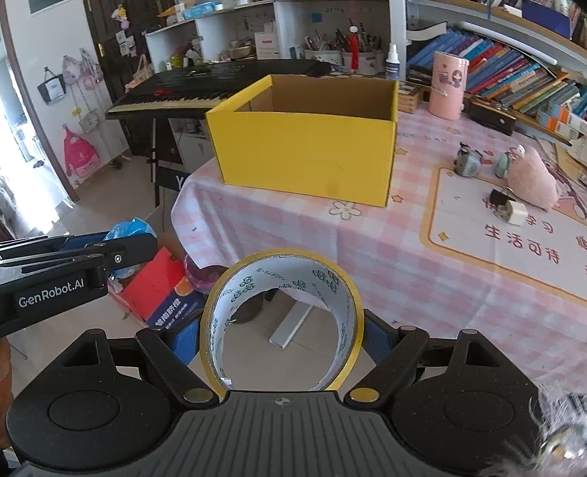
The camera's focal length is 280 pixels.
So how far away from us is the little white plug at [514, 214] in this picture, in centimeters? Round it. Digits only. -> 29
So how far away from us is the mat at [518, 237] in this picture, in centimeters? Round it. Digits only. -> 29
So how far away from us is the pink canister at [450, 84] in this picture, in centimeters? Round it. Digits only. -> 50
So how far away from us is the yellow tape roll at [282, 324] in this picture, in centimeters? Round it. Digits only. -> 102
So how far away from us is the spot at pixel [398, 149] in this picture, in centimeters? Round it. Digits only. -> 45
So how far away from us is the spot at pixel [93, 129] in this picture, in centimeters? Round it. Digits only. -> 183
